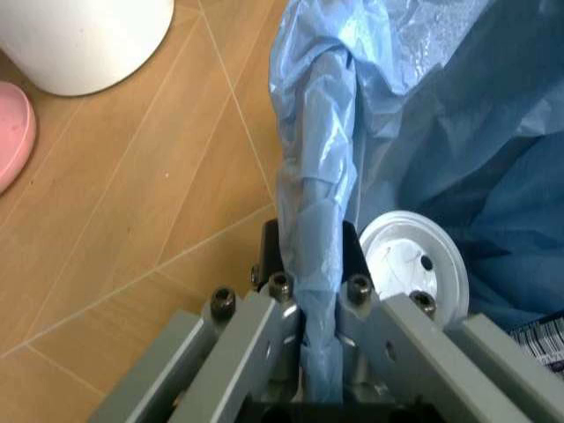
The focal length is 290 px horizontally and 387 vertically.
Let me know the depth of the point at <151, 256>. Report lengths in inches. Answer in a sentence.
The estimated depth of the point at <151, 256> from the camera is 17.5 inches.

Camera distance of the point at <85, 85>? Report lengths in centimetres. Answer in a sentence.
The point at <85, 85> is at a depth of 53.9 centimetres.

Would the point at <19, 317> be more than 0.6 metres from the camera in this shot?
No.

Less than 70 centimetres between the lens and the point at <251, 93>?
Yes.

